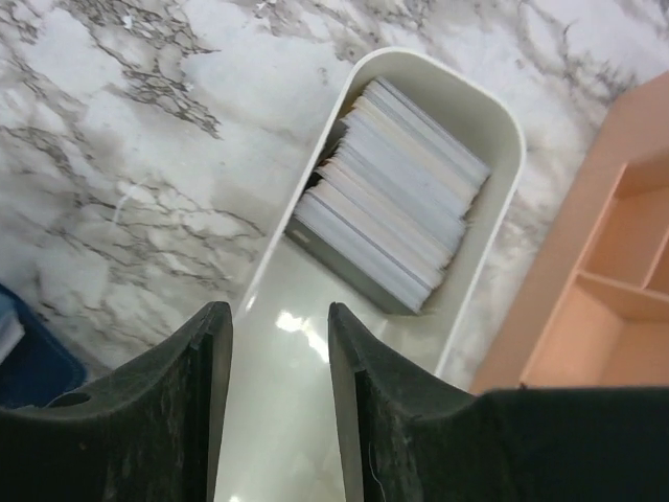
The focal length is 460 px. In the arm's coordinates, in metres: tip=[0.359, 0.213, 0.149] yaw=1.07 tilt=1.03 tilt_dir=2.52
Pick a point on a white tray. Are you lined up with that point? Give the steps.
White tray: at (280, 464)
Spot straight below the gripper: (244, 314)
Offset right in the picture ≈ 0.023 m
Offset up in the picture ≈ -0.090 m
Picture right, in the arm's axes = (cos(yaw), sin(yaw)) = (cos(1.07), sin(1.07)) = (0.480, 0.877)
Picture up, in the arm's axes = (-sin(yaw), cos(yaw)) = (-0.877, 0.480)
Move = offset right × picture right + offset up × picture up = 0.023 × (0.480, 0.877) + (-0.090) × (-0.877, 0.480) = (0.090, -0.023) m
Goal = tip + move = (0.359, 0.213) + (0.090, -0.023) = (0.449, 0.190) m
Length of the move = √(0.090² + (-0.023)²) = 0.093 m
Lined up (within 0.02 m)? 0.093 ≥ 0.02, so no
